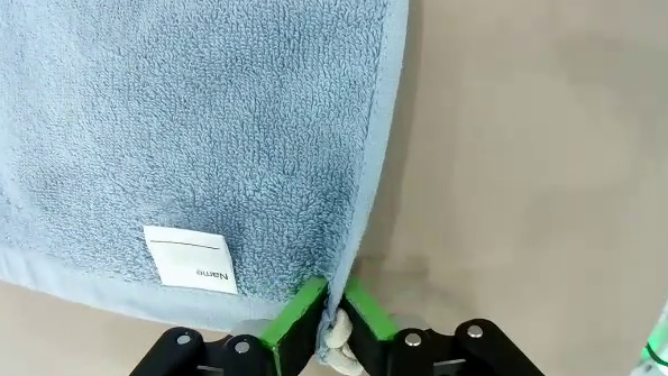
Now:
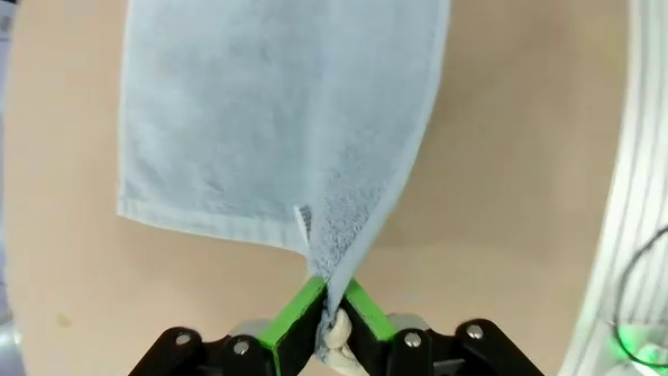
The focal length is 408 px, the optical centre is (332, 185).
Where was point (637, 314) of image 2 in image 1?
[667, 307]
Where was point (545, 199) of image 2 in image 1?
[631, 199]
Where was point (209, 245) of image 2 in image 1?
[49, 300]
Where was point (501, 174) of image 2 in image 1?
[568, 157]
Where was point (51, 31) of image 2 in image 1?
out of view
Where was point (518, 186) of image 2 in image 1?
[594, 179]
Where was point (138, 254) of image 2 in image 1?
out of view
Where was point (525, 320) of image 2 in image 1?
out of view
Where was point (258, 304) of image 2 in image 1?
out of view
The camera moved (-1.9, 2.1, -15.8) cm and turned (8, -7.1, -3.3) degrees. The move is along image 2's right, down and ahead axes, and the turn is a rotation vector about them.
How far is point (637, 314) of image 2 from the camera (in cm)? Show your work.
Same point in image 1: (667, 307)
Lens distortion: too large to triangulate
Depth ≈ 40.6 cm
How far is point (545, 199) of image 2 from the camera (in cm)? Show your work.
Same point in image 1: (631, 199)
Lens distortion: too large to triangulate
Depth ≈ 27.8 cm
